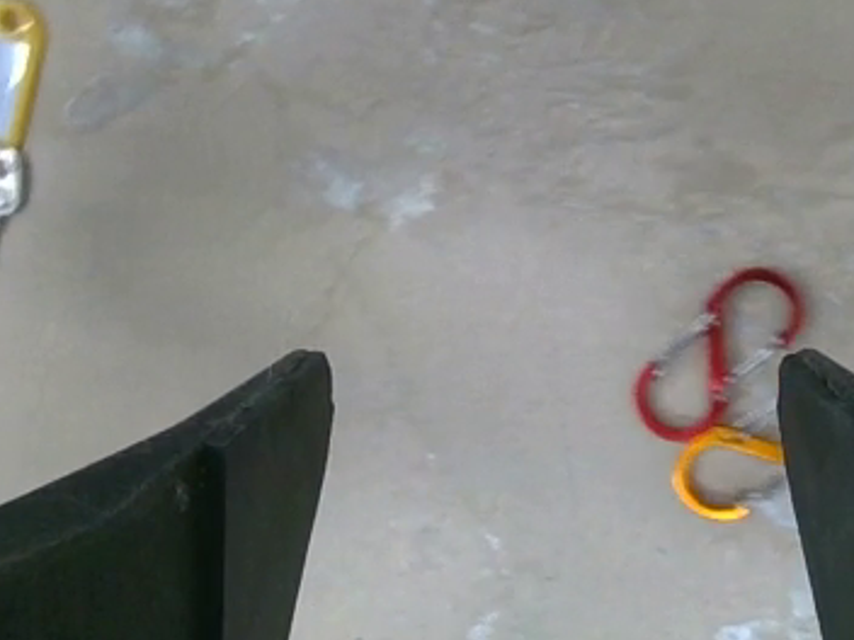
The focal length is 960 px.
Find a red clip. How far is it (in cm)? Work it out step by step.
Pixel: (707, 328)
Edges: (650, 429), (787, 278)
Size in pixels = √((787 − 650)² + (429 − 278)²) = 204 px
Physical size ≈ 5.1 cm
Depth = focal length × physical size / size in pixels = 960 × 5.1 / 204 = 24.0 cm
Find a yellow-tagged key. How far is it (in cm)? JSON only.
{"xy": [6, 44], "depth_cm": 28.2}
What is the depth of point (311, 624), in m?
0.276
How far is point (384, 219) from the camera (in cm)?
25.9
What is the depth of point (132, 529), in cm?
8.2
